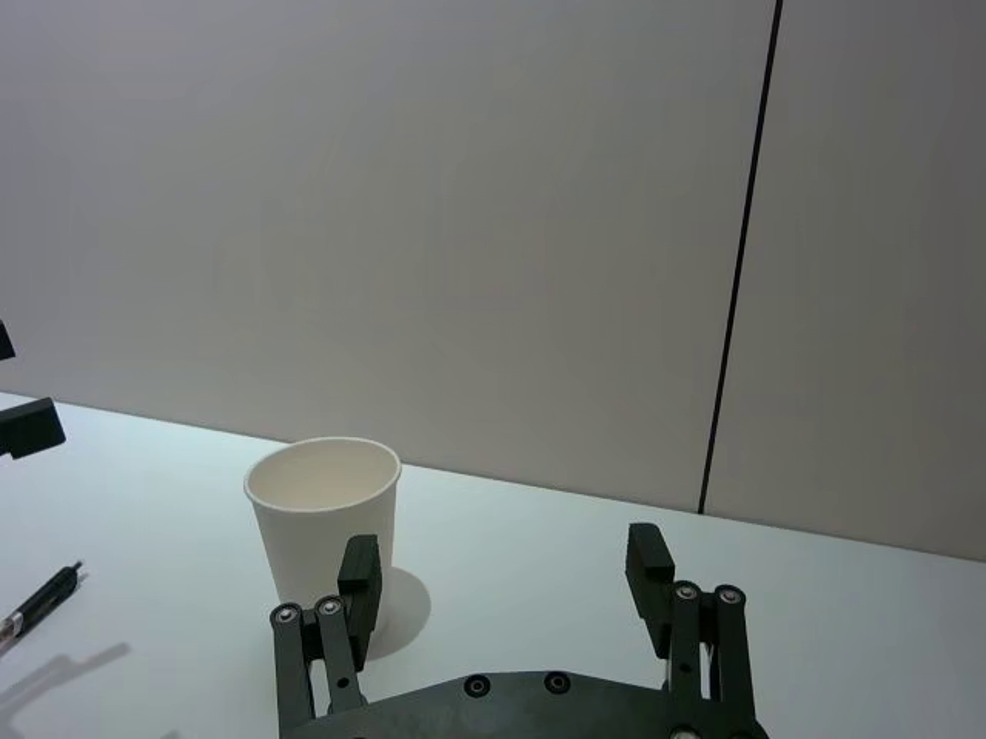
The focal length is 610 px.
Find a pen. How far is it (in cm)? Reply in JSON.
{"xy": [53, 593], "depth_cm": 39.9}
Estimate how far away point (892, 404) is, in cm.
44.2
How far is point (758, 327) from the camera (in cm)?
45.2
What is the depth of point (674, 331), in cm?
47.3
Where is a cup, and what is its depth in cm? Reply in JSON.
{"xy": [319, 491], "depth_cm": 39.4}
